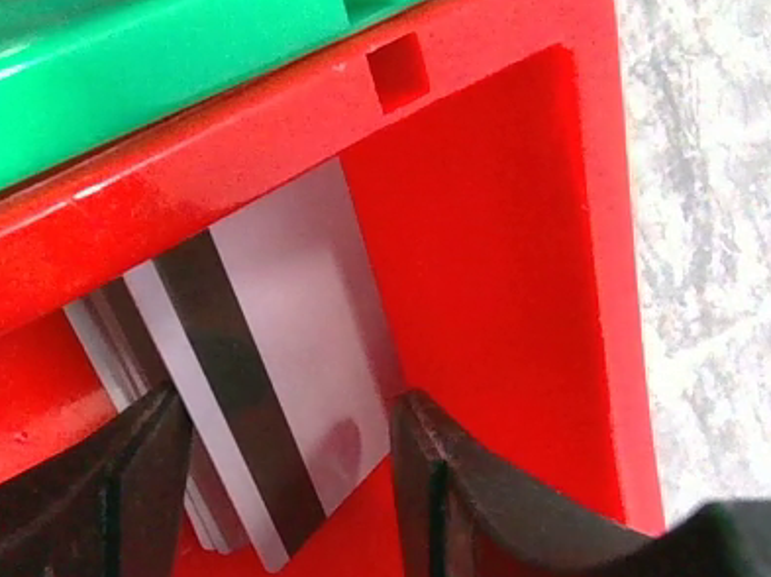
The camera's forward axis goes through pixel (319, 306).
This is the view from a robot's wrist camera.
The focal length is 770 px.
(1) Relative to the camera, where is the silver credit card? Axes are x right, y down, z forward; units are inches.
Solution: (-0.3, 0.3, 6.1)
